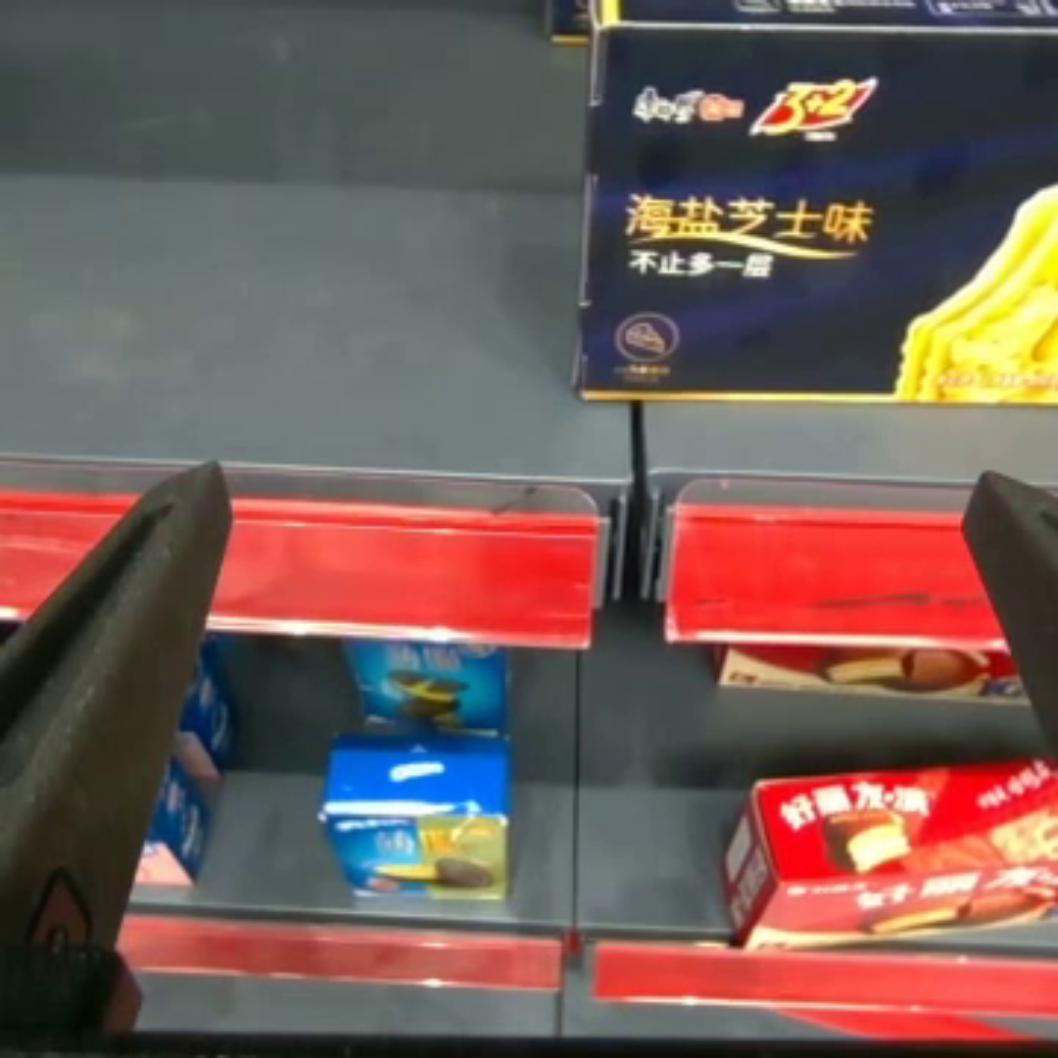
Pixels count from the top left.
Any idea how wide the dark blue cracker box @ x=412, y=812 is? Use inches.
Around 3.8 in
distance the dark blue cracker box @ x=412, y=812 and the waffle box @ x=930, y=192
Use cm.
Around 38.3 cm
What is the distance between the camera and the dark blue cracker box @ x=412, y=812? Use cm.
Around 49.1 cm
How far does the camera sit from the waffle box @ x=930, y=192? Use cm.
Around 22.2 cm
